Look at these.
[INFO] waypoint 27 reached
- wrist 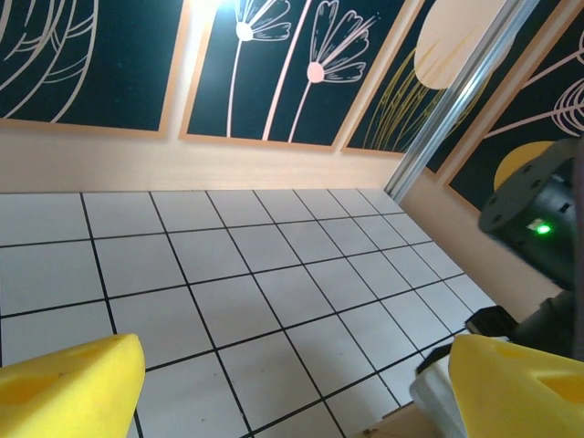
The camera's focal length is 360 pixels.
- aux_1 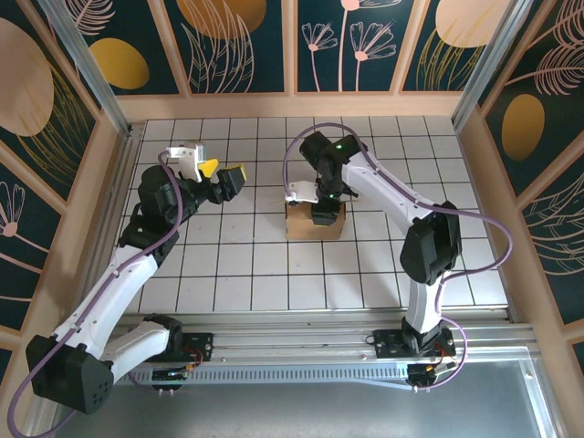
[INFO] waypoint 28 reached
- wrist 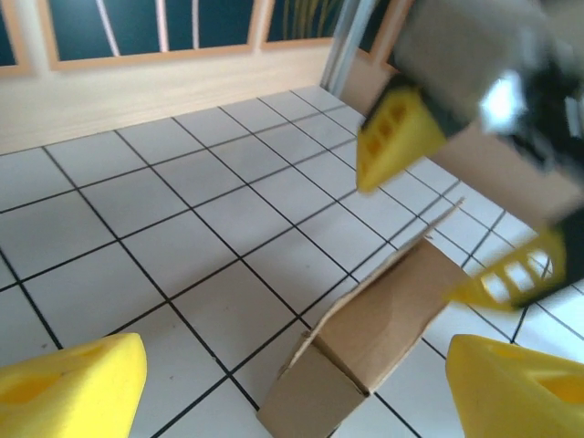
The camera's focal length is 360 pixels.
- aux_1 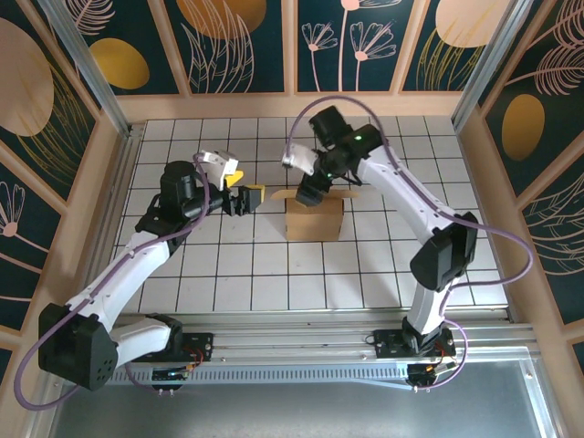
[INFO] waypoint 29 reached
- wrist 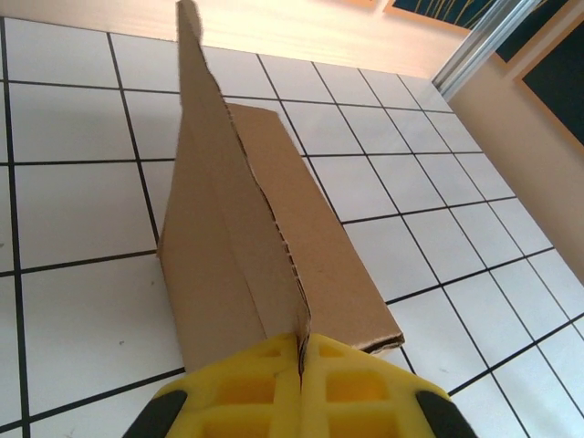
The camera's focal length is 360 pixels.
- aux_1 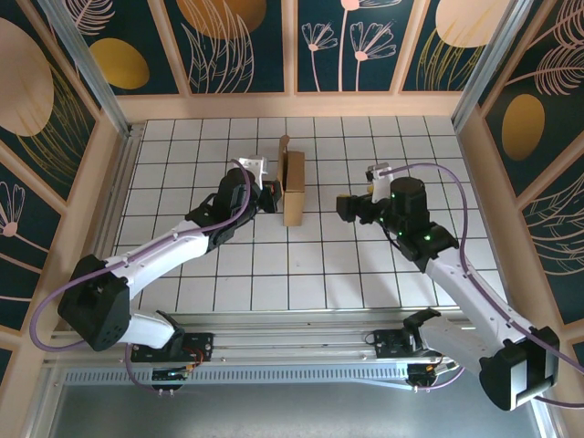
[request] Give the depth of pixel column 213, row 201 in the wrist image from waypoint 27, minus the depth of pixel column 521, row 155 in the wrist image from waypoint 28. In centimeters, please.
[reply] 44.7 centimeters
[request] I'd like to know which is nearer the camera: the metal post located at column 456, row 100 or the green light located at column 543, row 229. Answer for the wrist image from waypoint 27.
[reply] The green light
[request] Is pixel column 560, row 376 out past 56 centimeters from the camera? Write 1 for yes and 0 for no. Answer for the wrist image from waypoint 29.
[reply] 0
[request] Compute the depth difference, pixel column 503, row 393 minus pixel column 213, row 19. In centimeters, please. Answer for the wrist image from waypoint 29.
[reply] About -8.8 centimeters
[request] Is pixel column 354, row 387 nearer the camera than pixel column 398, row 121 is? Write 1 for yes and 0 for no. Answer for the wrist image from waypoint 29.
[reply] 1
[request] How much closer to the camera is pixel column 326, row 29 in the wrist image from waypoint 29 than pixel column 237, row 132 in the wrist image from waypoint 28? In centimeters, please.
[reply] 8.8 centimeters
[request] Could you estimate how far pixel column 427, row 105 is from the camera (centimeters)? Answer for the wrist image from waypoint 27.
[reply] About 80.8 centimeters
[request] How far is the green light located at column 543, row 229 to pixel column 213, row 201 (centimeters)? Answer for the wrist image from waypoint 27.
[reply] About 52.5 centimeters
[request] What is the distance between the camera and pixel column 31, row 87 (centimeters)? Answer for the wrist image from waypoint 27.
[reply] About 41.5 centimeters
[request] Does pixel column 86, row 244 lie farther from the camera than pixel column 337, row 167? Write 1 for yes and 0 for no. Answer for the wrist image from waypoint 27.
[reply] 0
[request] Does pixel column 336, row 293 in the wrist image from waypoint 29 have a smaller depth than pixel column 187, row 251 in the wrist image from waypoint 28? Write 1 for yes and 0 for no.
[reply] 1
